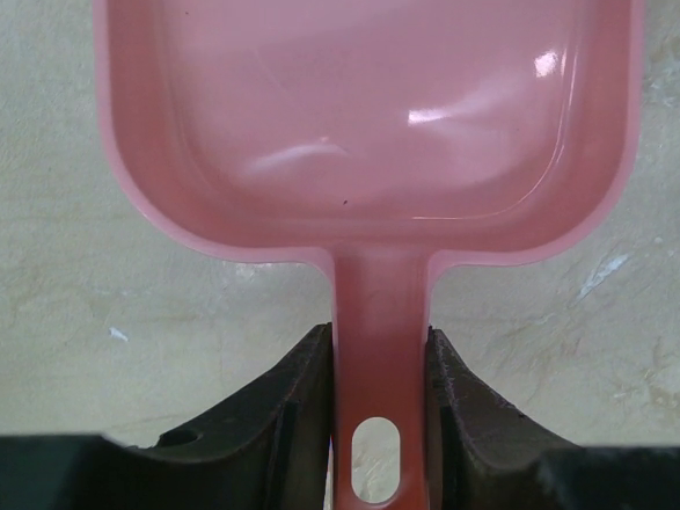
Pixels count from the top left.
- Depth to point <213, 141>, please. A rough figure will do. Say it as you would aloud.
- six inches
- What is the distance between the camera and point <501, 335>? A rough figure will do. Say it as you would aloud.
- eight inches
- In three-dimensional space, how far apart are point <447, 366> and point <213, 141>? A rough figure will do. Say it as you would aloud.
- four inches
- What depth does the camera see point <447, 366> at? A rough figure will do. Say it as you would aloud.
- four inches
